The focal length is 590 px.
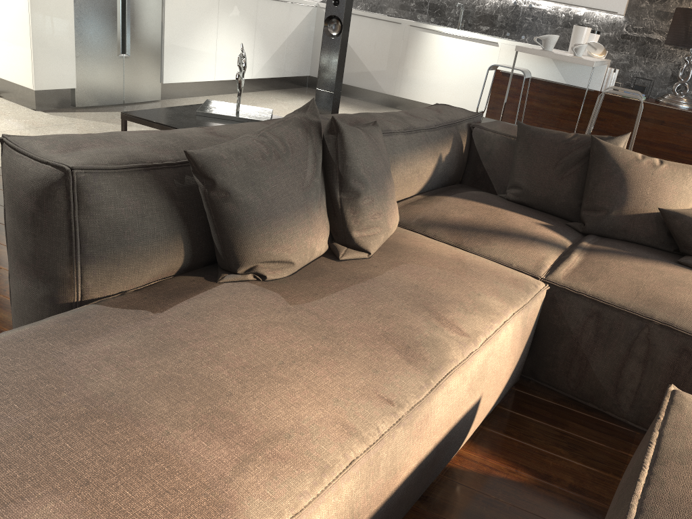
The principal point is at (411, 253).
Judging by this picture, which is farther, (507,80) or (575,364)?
(507,80)

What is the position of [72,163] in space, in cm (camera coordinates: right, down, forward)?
(-69, -19, 122)

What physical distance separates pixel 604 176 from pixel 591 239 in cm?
27

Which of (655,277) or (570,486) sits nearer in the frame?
(570,486)

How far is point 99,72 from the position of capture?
14.6 ft

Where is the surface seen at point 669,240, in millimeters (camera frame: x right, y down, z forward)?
(958, -47, 2207)

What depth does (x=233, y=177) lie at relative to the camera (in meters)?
1.34

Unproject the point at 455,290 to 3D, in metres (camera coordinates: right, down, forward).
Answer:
(0.12, 0.10, 1.62)

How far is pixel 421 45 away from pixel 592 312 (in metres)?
5.58

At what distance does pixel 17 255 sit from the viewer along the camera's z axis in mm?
1327

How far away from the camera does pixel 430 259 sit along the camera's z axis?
178 cm

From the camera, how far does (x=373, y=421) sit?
1.09 metres

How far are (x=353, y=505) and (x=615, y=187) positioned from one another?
167 centimetres

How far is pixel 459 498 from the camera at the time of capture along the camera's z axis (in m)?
1.48

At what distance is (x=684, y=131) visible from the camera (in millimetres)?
6097

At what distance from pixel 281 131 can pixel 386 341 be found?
614 mm

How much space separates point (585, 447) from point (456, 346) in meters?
0.67

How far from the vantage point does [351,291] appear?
4.81 feet

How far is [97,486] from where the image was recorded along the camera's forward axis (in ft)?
2.70

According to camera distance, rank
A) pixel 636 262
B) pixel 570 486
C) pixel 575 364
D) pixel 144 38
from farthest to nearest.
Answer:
pixel 144 38, pixel 636 262, pixel 575 364, pixel 570 486

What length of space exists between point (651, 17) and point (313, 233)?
628 cm

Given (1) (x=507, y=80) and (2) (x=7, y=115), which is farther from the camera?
(1) (x=507, y=80)

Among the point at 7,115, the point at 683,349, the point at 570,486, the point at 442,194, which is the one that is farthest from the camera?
the point at 7,115
